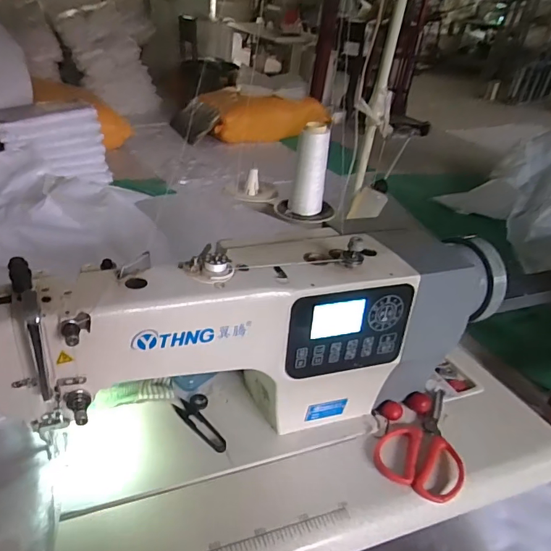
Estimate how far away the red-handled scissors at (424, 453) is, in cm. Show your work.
Opposite edges: (436, 389), (436, 503)
True size across the line of sight ~ 14.9 cm
Size in the image = 503 - 389 = 114 px
Focal length ~ 460 px
Depth = focal length * true size / size in the image = 460 * 14.9 / 114 = 60.1 cm
